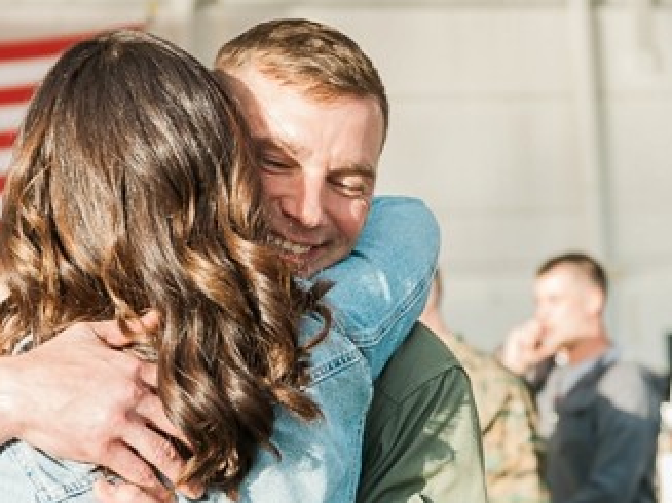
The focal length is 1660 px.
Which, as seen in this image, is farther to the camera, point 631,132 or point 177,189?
point 631,132

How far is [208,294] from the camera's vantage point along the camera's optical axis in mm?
1368

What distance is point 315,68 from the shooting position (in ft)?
5.26

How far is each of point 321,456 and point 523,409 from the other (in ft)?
9.71

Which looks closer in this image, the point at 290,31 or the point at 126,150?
the point at 126,150

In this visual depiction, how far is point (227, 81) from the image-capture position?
1.62m

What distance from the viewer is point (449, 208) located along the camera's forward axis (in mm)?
15233

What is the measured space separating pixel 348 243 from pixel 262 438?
313mm

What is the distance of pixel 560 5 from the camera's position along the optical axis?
50.8 ft

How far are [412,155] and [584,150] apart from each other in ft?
5.37

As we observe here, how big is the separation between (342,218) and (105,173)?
344 mm

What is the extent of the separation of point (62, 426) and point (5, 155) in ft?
34.8

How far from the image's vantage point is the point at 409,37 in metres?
15.2

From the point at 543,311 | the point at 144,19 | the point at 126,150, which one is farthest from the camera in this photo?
the point at 144,19

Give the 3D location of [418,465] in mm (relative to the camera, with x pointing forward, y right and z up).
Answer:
(1607, 79, -206)

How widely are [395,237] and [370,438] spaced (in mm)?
204

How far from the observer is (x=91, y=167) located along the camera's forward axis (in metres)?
1.38

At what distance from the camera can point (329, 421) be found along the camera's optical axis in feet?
4.87

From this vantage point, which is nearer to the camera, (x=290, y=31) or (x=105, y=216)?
(x=105, y=216)

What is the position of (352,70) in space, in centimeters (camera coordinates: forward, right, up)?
(162, 2, 18)

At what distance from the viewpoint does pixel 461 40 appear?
15.3 meters

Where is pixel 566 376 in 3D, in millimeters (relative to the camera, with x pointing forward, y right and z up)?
(5120, 706, -384)

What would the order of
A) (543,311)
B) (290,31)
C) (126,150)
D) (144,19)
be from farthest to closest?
(144,19) → (543,311) → (290,31) → (126,150)
